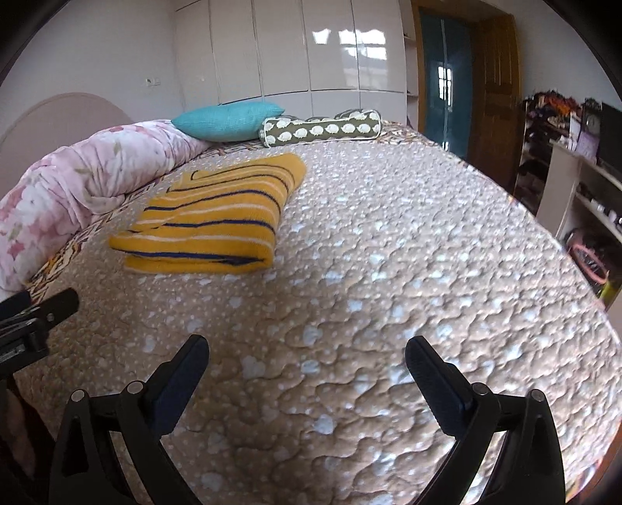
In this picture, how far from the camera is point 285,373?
It's 148 mm away.
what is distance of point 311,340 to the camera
Around 166 mm.
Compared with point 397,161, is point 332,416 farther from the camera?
No.
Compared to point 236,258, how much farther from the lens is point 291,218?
Approximately 87 mm.
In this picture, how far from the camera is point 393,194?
Roughly 352 mm.
